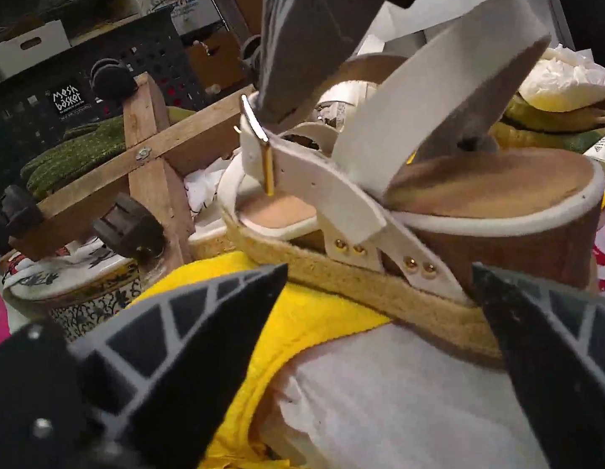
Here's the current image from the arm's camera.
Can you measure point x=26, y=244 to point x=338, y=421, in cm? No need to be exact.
41
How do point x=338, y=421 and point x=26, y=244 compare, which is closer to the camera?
point x=338, y=421
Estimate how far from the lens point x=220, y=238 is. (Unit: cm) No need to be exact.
32
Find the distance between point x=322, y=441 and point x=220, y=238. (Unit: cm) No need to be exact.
19
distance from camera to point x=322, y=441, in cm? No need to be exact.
15
